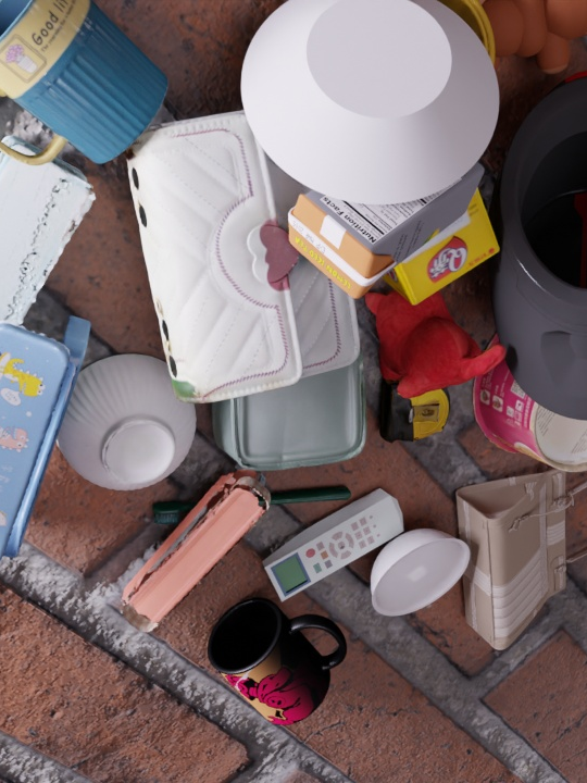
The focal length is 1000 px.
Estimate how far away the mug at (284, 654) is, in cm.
95.8
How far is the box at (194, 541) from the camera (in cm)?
88.6
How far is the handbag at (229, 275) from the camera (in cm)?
72.8
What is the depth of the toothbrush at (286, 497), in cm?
91.3
